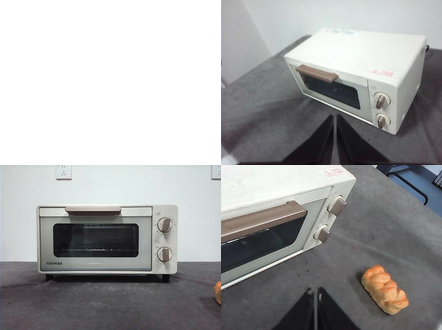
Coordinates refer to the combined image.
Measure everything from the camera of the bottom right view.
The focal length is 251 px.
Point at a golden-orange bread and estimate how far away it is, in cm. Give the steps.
Position in the image: (385, 288)
Opposite edges: (366, 270), (400, 309)
Apparent size = sqrt((400 - 366)^2 + (309 - 270)^2) = 52 px
Physical size ≈ 10.5 cm
Distance from the camera = focal length * physical size / apparent size = 251 * 10.5 / 52 = 50.7 cm
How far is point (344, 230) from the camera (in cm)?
67.0
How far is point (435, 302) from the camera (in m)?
0.596
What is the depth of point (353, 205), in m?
0.776
